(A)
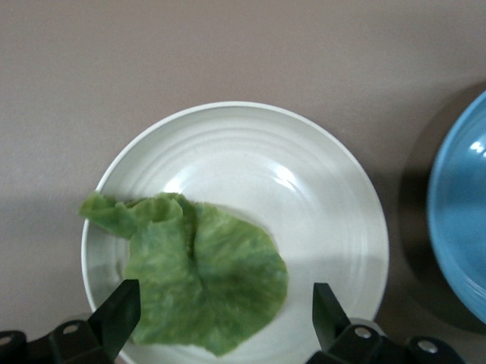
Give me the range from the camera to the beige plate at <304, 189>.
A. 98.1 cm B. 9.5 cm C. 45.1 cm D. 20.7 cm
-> D
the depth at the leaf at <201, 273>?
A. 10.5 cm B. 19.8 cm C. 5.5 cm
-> B
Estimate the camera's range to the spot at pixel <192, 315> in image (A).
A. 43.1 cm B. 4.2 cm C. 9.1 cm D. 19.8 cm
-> D
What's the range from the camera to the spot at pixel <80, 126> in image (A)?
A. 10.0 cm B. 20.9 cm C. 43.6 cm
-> B
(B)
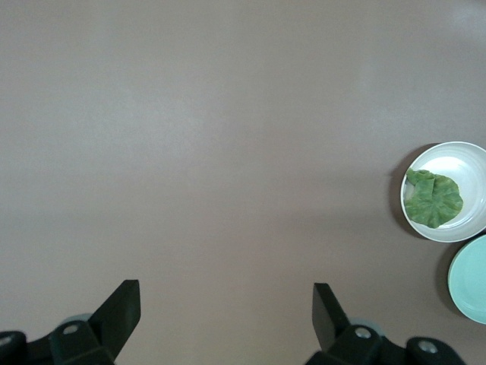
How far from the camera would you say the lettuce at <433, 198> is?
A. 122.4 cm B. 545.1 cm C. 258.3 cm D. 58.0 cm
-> D
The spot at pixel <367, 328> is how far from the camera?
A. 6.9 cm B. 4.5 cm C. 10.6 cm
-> C
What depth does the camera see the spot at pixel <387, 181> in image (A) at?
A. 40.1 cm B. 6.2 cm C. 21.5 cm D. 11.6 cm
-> C
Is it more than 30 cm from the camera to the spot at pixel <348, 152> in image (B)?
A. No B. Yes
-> B
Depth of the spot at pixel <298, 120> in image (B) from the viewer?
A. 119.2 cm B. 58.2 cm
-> B
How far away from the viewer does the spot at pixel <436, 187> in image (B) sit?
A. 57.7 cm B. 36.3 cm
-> A
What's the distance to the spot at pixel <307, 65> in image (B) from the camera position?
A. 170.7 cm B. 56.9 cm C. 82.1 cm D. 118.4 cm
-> B
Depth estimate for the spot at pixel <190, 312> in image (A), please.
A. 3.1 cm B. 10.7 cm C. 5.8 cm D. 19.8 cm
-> D
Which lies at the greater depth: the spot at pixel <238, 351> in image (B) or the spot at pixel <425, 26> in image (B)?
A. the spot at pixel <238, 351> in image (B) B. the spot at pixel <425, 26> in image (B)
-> A
